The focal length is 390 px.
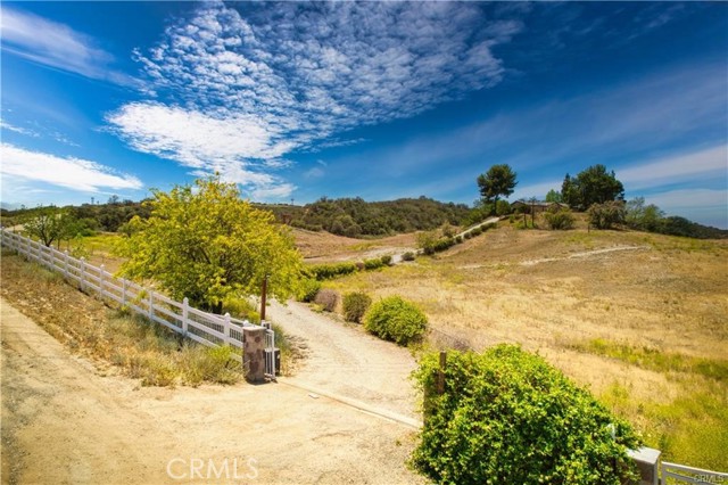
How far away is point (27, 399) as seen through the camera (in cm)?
706

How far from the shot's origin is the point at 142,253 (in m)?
14.0

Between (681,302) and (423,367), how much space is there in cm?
3139

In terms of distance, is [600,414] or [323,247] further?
[323,247]

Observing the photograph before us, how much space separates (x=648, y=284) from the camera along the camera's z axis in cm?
3462

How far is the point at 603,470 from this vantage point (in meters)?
4.88

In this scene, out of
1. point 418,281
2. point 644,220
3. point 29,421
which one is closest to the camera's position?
point 29,421

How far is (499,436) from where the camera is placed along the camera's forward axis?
5258mm

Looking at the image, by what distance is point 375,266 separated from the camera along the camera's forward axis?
153 ft

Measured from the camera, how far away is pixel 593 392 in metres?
12.2

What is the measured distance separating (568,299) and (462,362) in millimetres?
28083

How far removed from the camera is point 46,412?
6641mm

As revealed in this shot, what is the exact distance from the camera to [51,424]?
6285 mm

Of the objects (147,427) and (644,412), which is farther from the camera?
(644,412)

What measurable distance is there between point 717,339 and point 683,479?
21.0 m

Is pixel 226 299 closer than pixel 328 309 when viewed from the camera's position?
Yes

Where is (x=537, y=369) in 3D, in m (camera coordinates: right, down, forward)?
(2.65, 1.93, 5.99)

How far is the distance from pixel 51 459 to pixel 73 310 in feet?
34.8

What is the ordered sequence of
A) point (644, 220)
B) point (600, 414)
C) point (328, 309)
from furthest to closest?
point (644, 220) → point (328, 309) → point (600, 414)

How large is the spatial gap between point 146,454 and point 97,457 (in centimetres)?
62

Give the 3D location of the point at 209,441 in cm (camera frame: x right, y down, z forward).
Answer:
(-251, 324, 641)

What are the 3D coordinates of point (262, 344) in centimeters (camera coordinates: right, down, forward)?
(-272, 272, 1050)

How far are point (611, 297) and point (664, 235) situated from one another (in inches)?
1895
